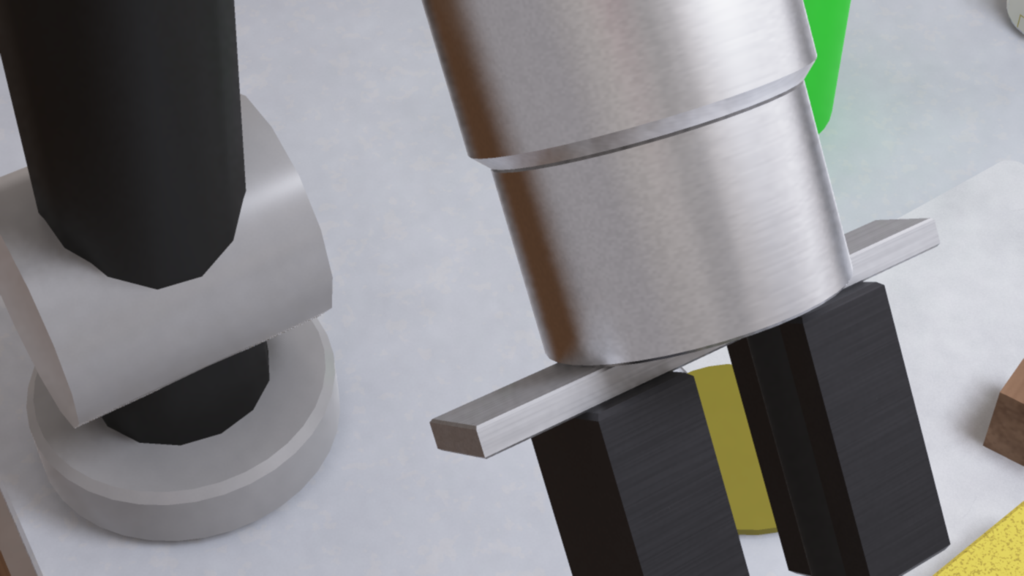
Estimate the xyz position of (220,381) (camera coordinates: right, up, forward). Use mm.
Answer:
(-126, -40, 715)

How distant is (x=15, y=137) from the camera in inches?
36.45

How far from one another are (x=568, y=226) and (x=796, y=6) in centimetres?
5.5

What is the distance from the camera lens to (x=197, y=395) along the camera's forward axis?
0.712 meters

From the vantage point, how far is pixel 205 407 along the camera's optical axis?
720mm

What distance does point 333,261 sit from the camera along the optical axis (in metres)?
0.857

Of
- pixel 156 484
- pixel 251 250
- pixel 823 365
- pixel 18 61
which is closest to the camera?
pixel 823 365

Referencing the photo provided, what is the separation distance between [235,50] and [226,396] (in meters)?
0.188

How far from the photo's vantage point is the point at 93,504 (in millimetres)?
726

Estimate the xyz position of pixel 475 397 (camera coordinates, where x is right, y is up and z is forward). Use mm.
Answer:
(-17, -52, 794)

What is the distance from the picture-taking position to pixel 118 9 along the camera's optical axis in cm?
52.0

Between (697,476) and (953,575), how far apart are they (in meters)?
0.422

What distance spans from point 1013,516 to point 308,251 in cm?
31.7

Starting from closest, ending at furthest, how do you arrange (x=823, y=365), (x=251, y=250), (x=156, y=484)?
(x=823, y=365) < (x=251, y=250) < (x=156, y=484)

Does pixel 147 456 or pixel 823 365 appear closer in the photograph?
pixel 823 365

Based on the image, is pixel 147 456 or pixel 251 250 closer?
pixel 251 250

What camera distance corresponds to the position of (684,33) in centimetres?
27.0

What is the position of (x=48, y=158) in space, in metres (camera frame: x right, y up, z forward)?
(-0.166, 0.046, 0.593)

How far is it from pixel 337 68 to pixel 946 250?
361 mm

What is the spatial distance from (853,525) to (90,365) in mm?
404

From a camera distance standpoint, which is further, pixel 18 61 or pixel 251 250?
pixel 251 250

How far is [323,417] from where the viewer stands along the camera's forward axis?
74.7 centimetres

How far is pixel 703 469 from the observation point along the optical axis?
296 mm
